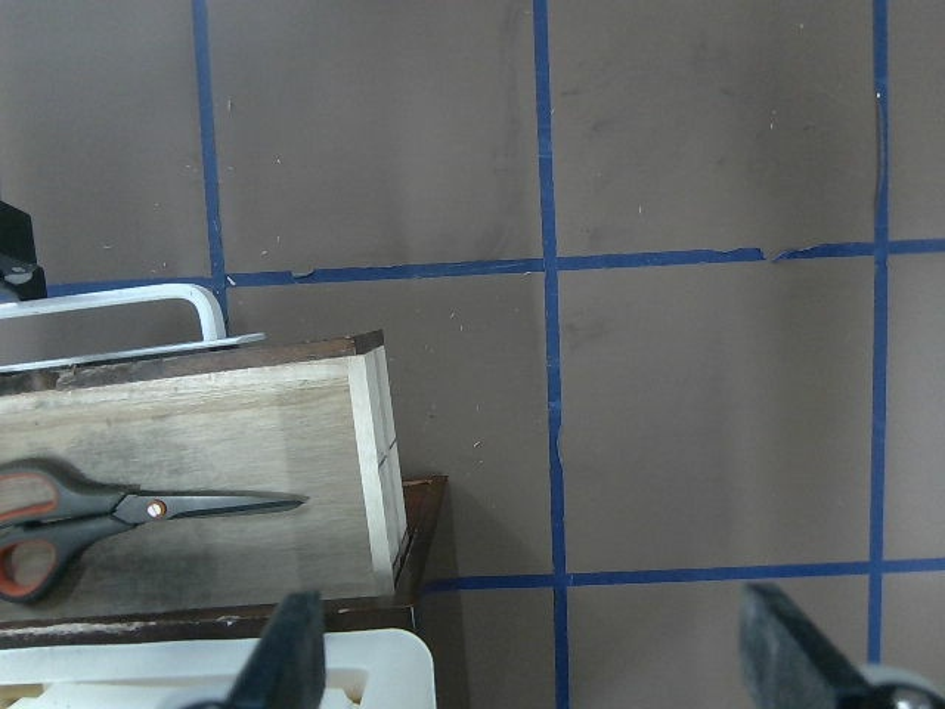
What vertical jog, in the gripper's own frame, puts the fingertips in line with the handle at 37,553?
down: 7.2 centimetres

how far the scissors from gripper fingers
32.0 centimetres

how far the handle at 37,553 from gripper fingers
33.5 centimetres

